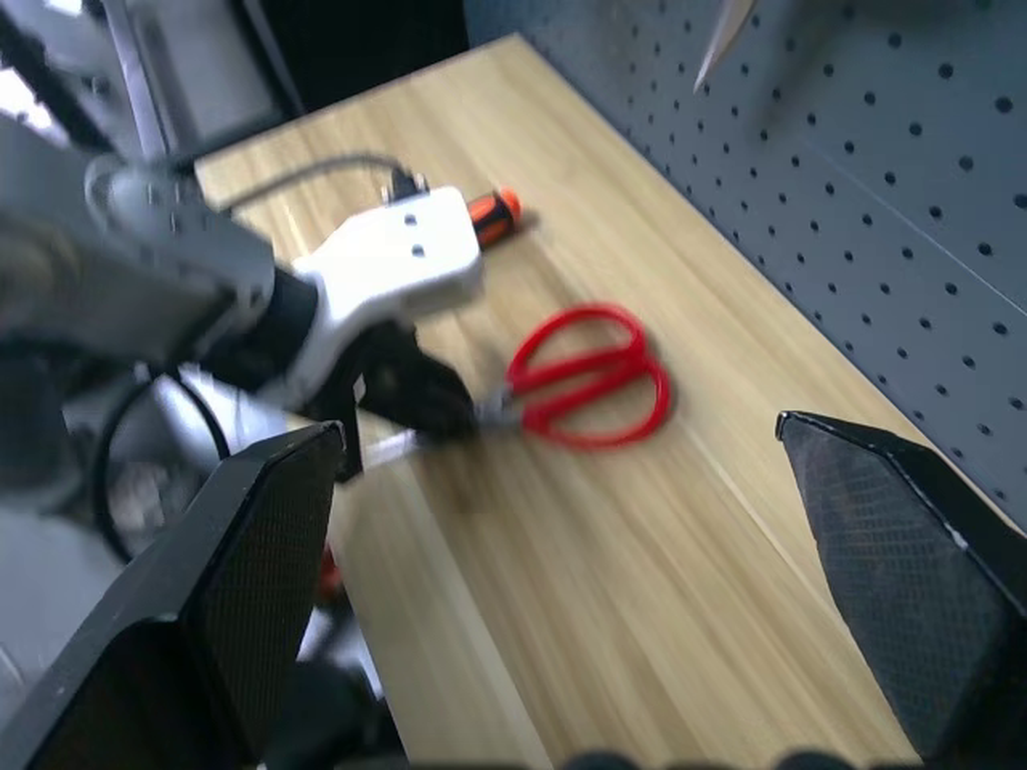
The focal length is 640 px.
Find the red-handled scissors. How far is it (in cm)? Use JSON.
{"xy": [618, 364], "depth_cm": 35.7}
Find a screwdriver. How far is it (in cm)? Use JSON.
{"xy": [498, 209], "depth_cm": 40.9}
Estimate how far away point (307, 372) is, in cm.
24.9
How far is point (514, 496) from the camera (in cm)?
32.7
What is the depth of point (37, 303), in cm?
18.6
